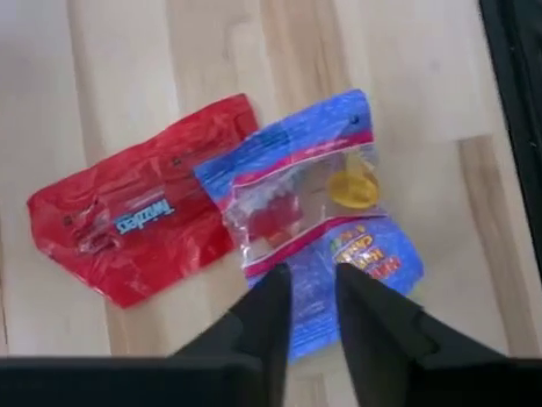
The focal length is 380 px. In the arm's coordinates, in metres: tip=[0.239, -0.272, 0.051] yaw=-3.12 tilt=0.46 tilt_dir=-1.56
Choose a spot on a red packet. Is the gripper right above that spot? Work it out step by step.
Red packet: pixel (128, 226)
Going straight down, the gripper lands at: (304, 272)
Error right in the picture ≈ -0.075 m
Error up in the picture ≈ 0.020 m
Picture right, in the arm's axes = (cos(yaw), sin(yaw)) = (cos(-3.12), sin(-3.12)) = (-1.000, -0.022)
Picture up, in the arm's axes = (-sin(yaw), cos(yaw)) = (0.022, -1.000)
Move = error right × picture right + error up × picture up = -0.075 × (-1.000, -0.022) + 0.020 × (0.022, -1.000) = (0.075, -0.018) m
Target = tip + move = (0.239, -0.272) + (0.075, -0.018) = (0.314, -0.290) m
Length of the move = √(0.075² + (-0.018)²) = 0.077 m
Lined up (within 0.02 m)? 0.077 ≥ 0.02, so no
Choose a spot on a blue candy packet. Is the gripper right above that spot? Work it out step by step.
Blue candy packet: pixel (293, 185)
Going straight down, the gripper lands at: (304, 272)
Error right in the picture ≈ -0.004 m
Error up in the picture ≈ 0.034 m
Picture right, in the arm's axes = (cos(yaw), sin(yaw)) = (cos(-3.12), sin(-3.12)) = (-1.000, -0.022)
Picture up, in the arm's axes = (-sin(yaw), cos(yaw)) = (0.022, -1.000)
Move = error right × picture right + error up × picture up = -0.004 × (-1.000, -0.022) + 0.034 × (0.022, -1.000) = (0.005, -0.034) m
Target = tip + move = (0.239, -0.272) + (0.005, -0.034) = (0.244, -0.306) m
Length of the move = √(0.005² + (-0.034)²) = 0.034 m
Lined up (within 0.02 m)? 0.034 ≥ 0.02, so no
